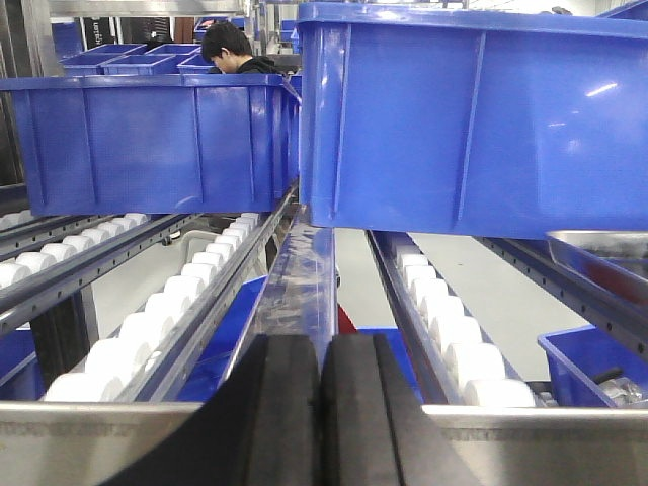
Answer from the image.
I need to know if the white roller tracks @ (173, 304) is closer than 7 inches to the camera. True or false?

False

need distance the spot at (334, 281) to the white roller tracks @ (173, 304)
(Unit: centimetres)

Approx. 10.9 centimetres

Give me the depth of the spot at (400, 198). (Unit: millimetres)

Approx. 416 millimetres

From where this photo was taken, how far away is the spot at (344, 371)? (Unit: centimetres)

Approx. 8.9 centimetres

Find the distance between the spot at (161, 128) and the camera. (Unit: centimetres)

Approx. 61.8 centimetres

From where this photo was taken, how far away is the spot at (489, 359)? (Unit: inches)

Approx. 9.8 inches

